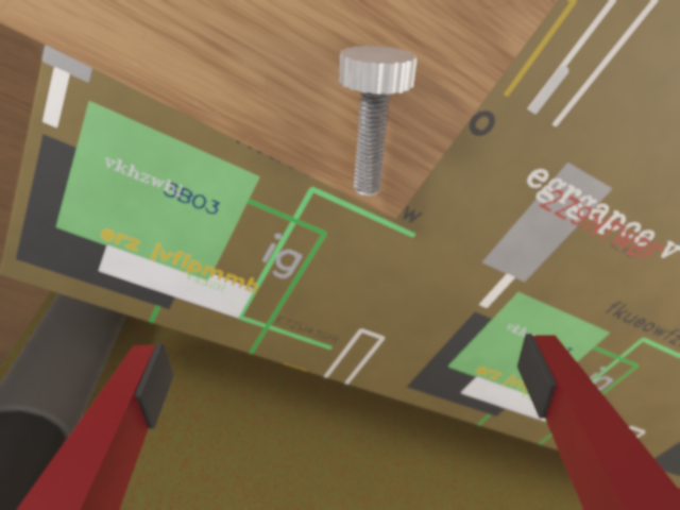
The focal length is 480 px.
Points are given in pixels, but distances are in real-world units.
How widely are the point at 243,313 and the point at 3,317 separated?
1.39 meters

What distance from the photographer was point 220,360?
781mm

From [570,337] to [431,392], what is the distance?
15.6 centimetres

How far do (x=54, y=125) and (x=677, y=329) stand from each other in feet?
1.97

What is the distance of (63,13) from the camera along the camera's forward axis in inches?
11.76

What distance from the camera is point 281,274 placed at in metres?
0.43

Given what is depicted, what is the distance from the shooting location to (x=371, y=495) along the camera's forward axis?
728mm

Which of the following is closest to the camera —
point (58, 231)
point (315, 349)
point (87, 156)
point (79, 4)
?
point (79, 4)

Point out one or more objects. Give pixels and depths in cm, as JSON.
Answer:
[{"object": "bolt", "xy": [374, 78], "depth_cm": 28.8}]

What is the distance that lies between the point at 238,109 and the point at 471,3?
0.17 metres

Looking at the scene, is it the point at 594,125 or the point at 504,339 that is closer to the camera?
the point at 594,125

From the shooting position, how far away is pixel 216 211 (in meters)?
0.39

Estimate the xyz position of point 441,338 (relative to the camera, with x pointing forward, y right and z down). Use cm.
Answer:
(48.7, 10.3, 8.4)

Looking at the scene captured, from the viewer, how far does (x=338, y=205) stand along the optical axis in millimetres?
391

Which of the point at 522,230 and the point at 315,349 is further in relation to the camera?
the point at 315,349

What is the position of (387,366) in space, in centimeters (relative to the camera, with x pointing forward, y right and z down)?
(50.6, 5.0, 11.7)

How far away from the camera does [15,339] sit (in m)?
1.52

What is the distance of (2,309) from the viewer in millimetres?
1448
